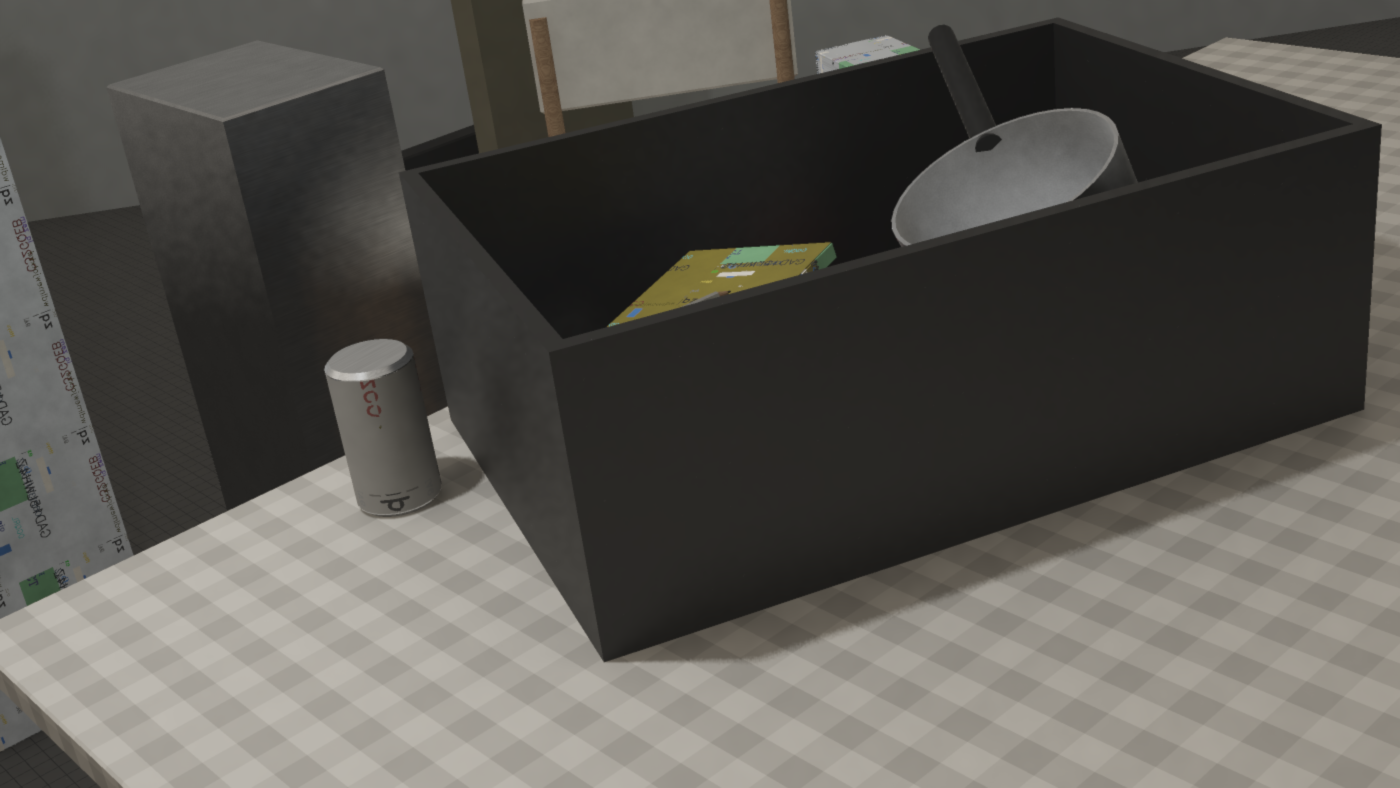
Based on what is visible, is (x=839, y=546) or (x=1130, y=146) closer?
(x=839, y=546)

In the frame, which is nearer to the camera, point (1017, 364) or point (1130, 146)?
point (1017, 364)

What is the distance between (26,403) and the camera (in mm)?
2343

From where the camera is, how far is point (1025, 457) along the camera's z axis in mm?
1136

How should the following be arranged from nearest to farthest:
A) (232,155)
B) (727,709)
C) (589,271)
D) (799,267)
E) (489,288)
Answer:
(727,709) → (489,288) → (799,267) → (589,271) → (232,155)

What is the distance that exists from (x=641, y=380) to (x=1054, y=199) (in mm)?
432

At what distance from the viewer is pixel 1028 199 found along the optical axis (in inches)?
50.35

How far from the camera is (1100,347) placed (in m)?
1.124

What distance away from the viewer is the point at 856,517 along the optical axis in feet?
3.613

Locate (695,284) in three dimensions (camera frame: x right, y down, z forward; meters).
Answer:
(-0.003, -0.083, 1.267)

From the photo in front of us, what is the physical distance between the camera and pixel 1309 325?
118.8cm

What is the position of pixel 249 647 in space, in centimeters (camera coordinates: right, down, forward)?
(-30.5, 17.2, 113.5)

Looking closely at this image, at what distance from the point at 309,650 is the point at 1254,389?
68.2 centimetres

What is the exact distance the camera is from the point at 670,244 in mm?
1410

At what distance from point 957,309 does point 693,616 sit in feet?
0.853

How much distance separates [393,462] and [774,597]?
1.067 feet

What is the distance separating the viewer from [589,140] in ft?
4.423

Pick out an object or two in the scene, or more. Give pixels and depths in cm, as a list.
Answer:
- can (384, 427): 123.6 cm
